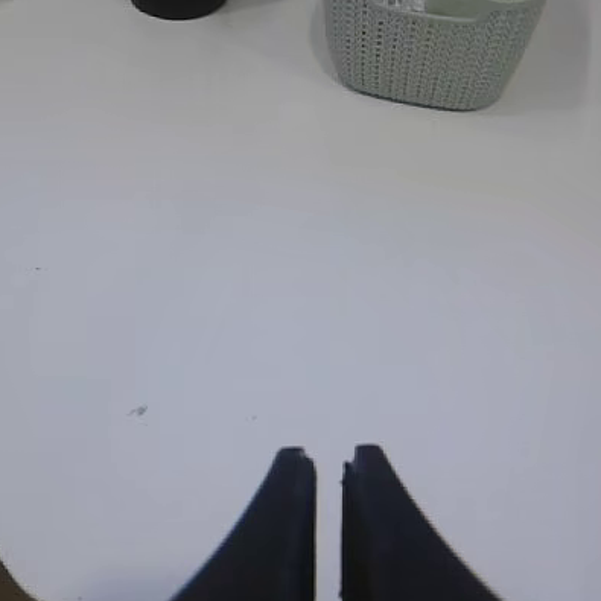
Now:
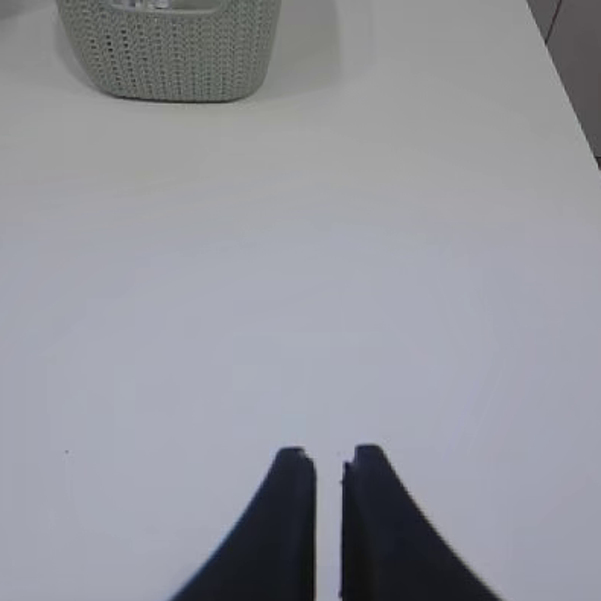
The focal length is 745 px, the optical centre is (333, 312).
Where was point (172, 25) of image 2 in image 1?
[428, 28]
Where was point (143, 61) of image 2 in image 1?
[391, 60]
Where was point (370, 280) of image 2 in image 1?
[577, 317]
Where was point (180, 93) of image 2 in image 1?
[418, 96]
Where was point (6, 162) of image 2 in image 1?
[248, 137]
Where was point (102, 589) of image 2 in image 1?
hidden
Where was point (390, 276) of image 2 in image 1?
[599, 317]
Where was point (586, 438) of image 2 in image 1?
out of view
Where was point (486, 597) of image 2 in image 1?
on the gripper
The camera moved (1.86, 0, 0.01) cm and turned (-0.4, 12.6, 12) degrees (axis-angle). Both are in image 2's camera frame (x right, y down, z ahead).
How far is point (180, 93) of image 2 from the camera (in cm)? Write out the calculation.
In image 1: (418, 96)
Lens distortion: small
With the camera's turn undone = (418, 96) rotated by (0.4, -12.6, -12) degrees = (207, 93)
Parallax in x = 207 - 180 = 27 px
Pixels from centre = 207 - 333 = -126 px
Depth = (focal length * move right - pixels from centre * move ahead) / parallax = (745 * 1.86 - (-126) * 0.01) / 27 = (1385.7 - (-1.26)) / 27 = 1386.96 / 27 = 51.4 cm
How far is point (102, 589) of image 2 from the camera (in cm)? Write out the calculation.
In image 1: hidden, so can't triangulate
Depth ≈ 32.1 cm
